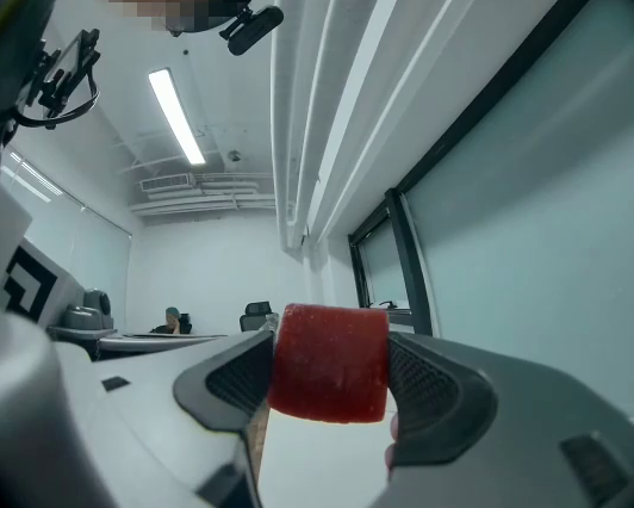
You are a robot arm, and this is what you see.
what depth is the spot at pixel 200,327 at
(in centimetres) Just the number.
244
State how much farther from the camera the spot at pixel 231,166 is than the spot at pixel 300,371. (in centimetres) Just the number.
250
Of the two, the spot at pixel 349,375 and the spot at pixel 166,262, which one is farther back?
spot at pixel 166,262
How much more remote from the camera is the spot at pixel 255,251 than the spot at pixel 428,283? (in centimetres) Just the number.
193
How far would I have to move to get from the spot at pixel 428,283 to the spot at pixel 231,166 in a straight line? (in centimetres) Just the number.
304
